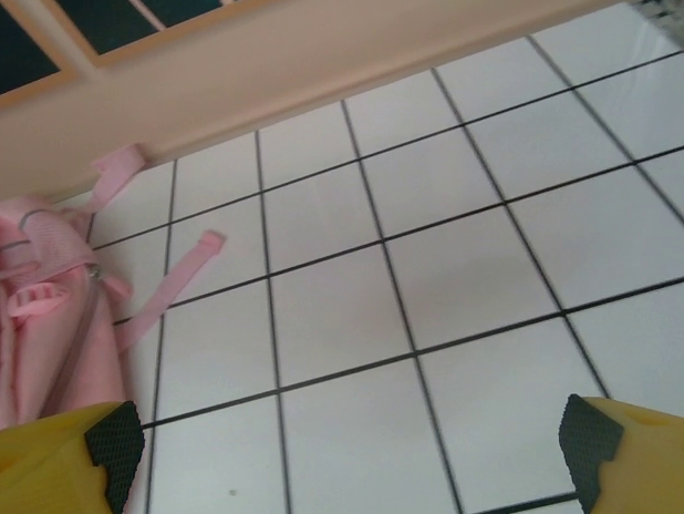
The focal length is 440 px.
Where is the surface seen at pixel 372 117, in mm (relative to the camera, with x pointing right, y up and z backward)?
(31, 140, -443)

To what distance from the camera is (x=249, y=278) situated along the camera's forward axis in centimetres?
37.2

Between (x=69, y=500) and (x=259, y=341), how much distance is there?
267mm

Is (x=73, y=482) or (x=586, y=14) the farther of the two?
(x=586, y=14)

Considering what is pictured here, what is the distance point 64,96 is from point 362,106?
31.7 cm

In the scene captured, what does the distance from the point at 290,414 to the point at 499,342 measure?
14.8 centimetres

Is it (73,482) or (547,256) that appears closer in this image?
(73,482)

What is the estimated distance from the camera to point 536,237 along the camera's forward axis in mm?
320

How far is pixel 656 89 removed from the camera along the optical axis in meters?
0.364

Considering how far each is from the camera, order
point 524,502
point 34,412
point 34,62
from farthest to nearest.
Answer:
point 34,62 > point 34,412 > point 524,502

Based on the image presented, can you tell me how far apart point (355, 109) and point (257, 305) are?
0.235 metres

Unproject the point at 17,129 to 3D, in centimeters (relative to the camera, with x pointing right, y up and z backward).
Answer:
(-36.1, 14.2, -48.2)

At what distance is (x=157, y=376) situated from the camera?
343 mm

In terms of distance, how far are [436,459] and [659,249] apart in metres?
0.202

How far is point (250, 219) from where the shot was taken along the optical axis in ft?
1.349

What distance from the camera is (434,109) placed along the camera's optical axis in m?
0.425

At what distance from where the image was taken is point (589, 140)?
1.163ft

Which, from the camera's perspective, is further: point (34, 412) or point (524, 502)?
point (34, 412)

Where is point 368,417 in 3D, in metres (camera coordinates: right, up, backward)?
(0.017, -0.104, -0.282)

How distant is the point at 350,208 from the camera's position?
38.5cm

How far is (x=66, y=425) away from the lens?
78 mm

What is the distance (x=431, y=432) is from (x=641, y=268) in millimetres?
176

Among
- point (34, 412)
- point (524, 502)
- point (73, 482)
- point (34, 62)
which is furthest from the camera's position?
point (34, 62)
